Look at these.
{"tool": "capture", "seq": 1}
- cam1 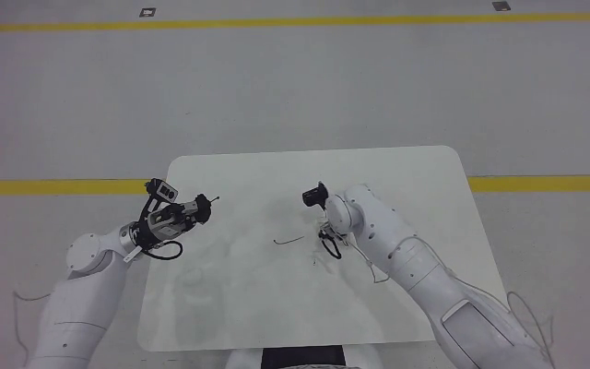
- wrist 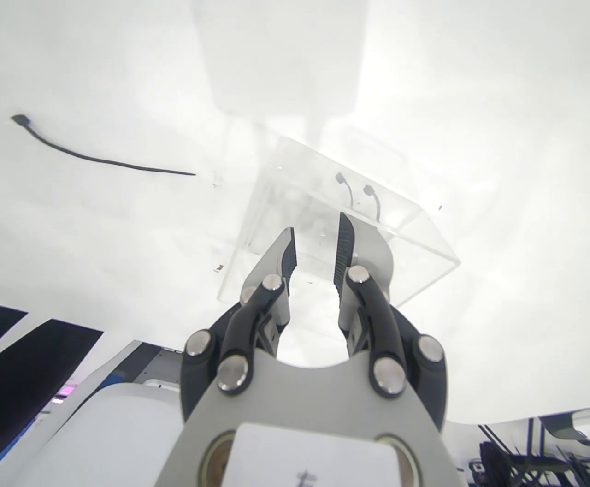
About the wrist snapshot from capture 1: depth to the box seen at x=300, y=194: 12.5 cm.
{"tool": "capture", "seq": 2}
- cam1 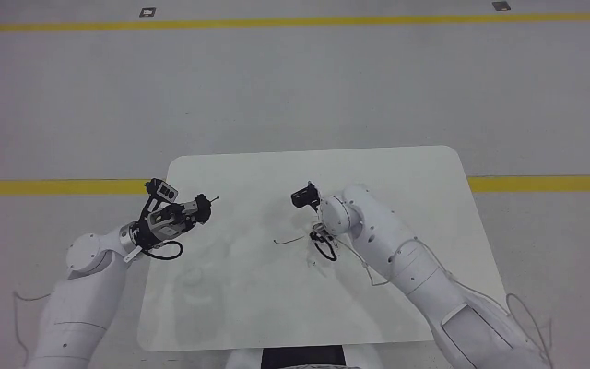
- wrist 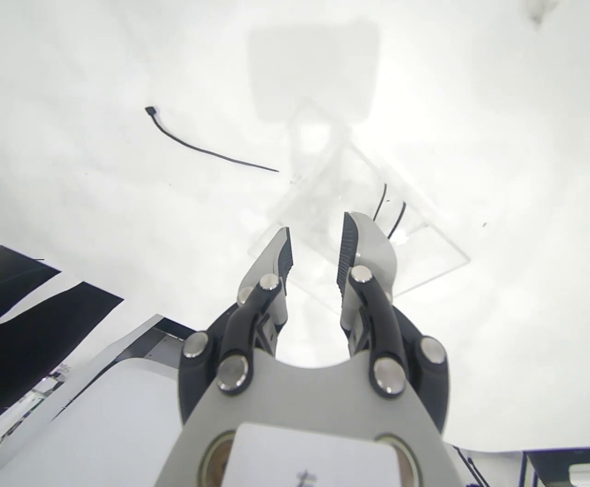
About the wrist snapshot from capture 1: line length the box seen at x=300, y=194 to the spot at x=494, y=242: 12.9 cm.
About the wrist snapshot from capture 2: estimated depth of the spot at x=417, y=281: 17.9 cm.
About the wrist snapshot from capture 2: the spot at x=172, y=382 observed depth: 32.0 cm.
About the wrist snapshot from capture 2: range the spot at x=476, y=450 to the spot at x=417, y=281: 44.5 cm.
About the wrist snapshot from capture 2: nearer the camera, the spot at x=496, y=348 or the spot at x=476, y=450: The spot at x=496, y=348.
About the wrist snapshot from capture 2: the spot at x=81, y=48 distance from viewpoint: 12.2 cm.
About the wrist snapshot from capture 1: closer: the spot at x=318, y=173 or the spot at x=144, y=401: The spot at x=318, y=173.
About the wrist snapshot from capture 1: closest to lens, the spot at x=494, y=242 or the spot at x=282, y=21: The spot at x=282, y=21.
